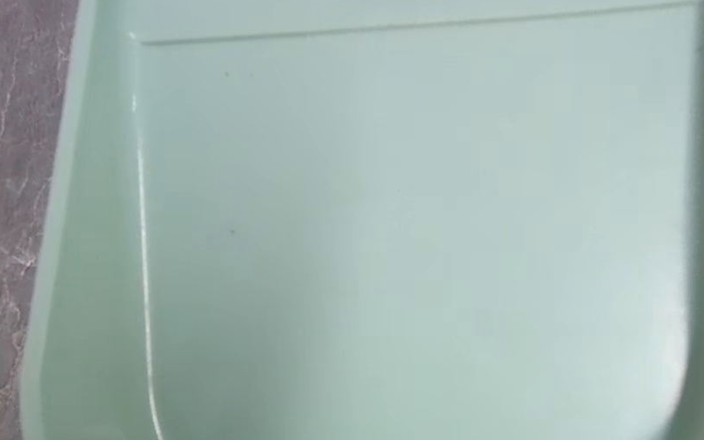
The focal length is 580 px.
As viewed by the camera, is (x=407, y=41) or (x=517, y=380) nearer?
(x=517, y=380)

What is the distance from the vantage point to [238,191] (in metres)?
0.142

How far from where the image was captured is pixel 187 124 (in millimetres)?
149

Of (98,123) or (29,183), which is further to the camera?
(29,183)

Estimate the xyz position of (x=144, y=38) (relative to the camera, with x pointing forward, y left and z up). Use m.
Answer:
(0.154, 0.048, 0.038)

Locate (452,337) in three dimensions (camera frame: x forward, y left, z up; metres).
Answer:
(0.122, -0.022, -0.024)

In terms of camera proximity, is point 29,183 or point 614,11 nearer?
point 614,11

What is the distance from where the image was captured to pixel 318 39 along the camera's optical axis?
14.8cm

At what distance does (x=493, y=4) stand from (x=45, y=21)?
0.202 metres

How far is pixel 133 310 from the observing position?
5.30 inches

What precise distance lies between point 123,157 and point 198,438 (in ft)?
0.204

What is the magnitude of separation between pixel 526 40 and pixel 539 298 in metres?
0.056

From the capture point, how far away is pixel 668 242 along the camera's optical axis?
4.67 inches

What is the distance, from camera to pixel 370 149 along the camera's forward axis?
0.140 meters

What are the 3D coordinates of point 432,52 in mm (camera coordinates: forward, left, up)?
(142, -19, 35)

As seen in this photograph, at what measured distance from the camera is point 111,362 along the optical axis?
0.124 metres

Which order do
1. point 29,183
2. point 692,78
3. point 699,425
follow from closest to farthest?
point 699,425 → point 692,78 → point 29,183

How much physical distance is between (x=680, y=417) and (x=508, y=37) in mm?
87

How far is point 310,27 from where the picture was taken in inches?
5.82

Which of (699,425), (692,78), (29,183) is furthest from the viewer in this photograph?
(29,183)

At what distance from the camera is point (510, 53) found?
139 mm

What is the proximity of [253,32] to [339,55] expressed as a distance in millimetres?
21

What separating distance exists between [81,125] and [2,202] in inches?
5.80
